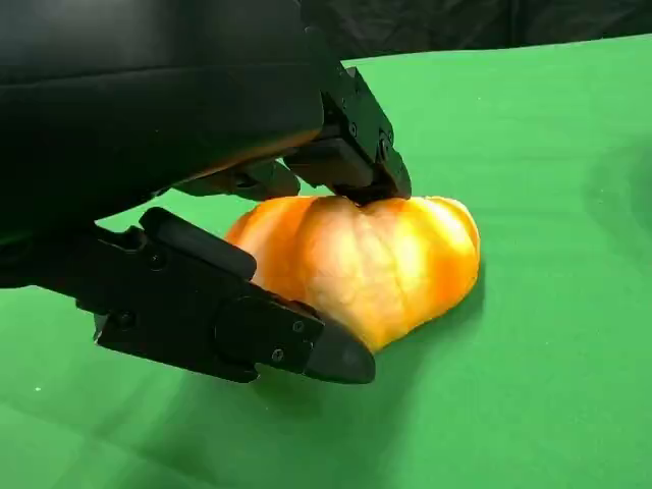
- Please report the distance between the lens and the point at x=42, y=326. Answer in a sentence.
- The point at x=42, y=326 appears at a camera distance of 20.3 centimetres.
- In this picture, how far from the camera is the point at x=514, y=31? Answer in a sentence.
- Along the camera's viewing axis, the point at x=514, y=31 is 74.4 centimetres out.
- The point at x=592, y=412 vs the point at x=265, y=118: how much deeper into the scene is the first? Answer in a sentence.
- From the viewpoint, the point at x=592, y=412 is farther than the point at x=265, y=118 by approximately 4.5 centimetres.
- The point at x=458, y=392 — depth? Answer in a sentence.
- The camera sees the point at x=458, y=392 at a depth of 13.3 centimetres.
- How much distance lies between the point at x=42, y=326 and the point at x=155, y=218, point to point? Answer in a sentence.
- The vector from the point at x=42, y=326 to the point at x=155, y=218 has a length of 16.6 centimetres.
- How far from the camera would you say the point at x=155, y=218 is? Answer in a sentence.
- From the lens, the point at x=155, y=218 is about 8.8 centimetres away.
- 40 centimetres — is the point at x=517, y=97 closer than that to the camera?
- Yes.
